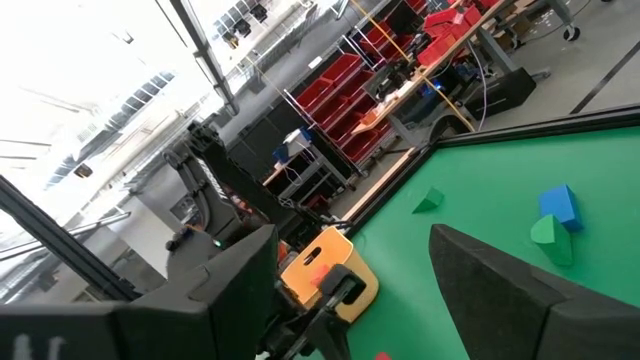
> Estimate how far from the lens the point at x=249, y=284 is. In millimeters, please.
76 millimeters from the camera.
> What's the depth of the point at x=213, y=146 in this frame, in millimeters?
Somewhere near 607 millimeters.
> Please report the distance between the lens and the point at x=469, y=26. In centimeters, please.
Around 249.1 centimeters.
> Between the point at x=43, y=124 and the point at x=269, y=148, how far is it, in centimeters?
That's roughly 235.9 centimeters.
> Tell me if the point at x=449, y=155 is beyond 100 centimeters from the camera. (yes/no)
No.
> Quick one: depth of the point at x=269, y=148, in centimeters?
Depth: 395.4 centimeters.
